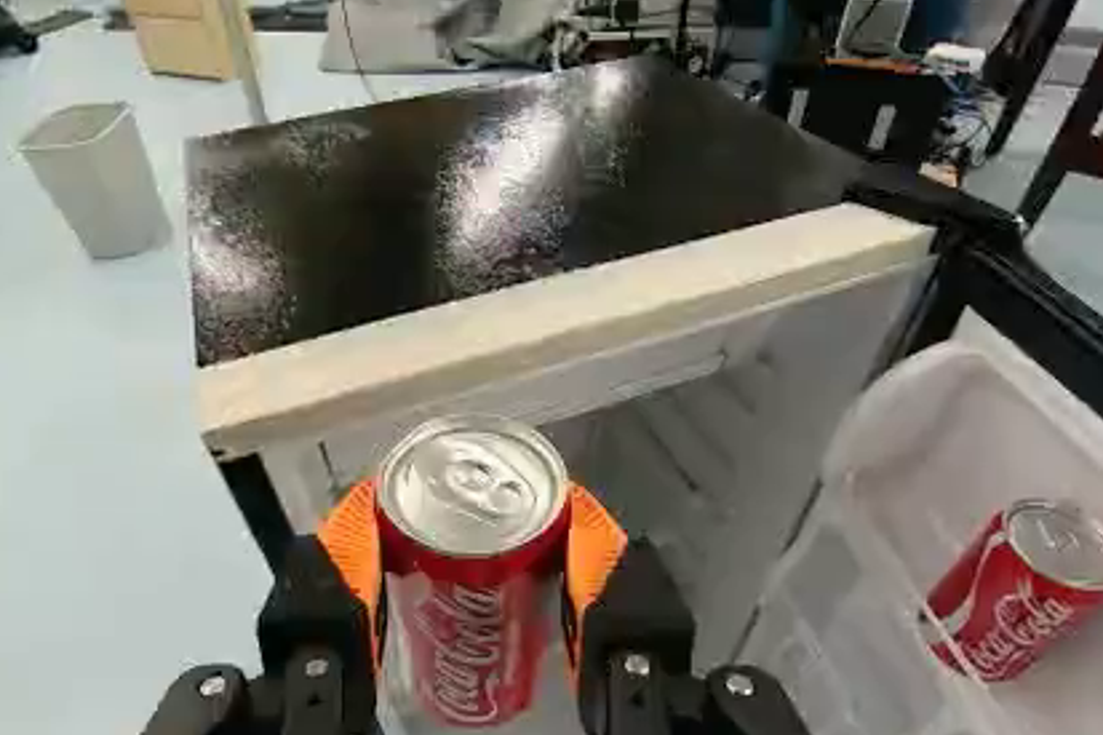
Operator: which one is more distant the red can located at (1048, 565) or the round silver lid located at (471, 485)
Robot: the red can
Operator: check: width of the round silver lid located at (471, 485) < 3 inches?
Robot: yes
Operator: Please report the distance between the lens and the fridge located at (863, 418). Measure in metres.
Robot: 0.394 metres
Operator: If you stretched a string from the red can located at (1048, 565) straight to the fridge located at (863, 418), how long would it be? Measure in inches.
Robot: 4.7 inches
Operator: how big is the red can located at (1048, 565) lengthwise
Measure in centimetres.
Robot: 10.8 centimetres
